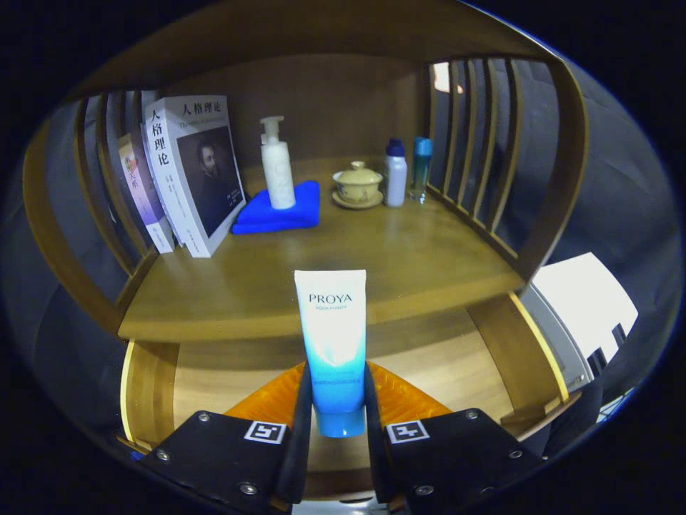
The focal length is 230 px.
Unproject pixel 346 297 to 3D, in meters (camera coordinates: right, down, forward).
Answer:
(0.002, 0.023, 0.115)

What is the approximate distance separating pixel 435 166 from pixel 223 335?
1.595 ft

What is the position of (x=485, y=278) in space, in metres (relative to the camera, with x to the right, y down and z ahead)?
(0.177, 0.028, 0.251)

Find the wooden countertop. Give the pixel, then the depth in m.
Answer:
[273, 277], 0.264 m

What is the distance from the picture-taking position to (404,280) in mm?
257

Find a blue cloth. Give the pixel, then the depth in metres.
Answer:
(279, 217), 0.342 metres

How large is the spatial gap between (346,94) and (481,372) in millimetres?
575

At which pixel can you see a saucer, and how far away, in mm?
(359, 203), 376 mm

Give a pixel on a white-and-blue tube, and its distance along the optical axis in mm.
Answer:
[331,335], 114 mm

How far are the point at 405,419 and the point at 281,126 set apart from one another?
1.582 ft

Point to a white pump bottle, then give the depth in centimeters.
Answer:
(277, 169), 32.6 centimeters

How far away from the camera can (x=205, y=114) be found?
22.3 cm

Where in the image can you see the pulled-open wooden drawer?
[144,387]

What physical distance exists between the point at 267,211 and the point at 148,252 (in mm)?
214

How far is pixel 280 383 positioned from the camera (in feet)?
0.349

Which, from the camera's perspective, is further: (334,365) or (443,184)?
(443,184)

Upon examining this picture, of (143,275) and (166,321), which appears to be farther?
(143,275)

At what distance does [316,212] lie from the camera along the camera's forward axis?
36.6cm

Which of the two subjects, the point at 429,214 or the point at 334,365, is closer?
the point at 334,365

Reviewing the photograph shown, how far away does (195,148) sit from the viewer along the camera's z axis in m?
0.227

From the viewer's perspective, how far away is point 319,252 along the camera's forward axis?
30.0cm

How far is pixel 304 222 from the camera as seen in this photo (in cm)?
34.5

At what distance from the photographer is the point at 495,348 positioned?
26.5 centimetres
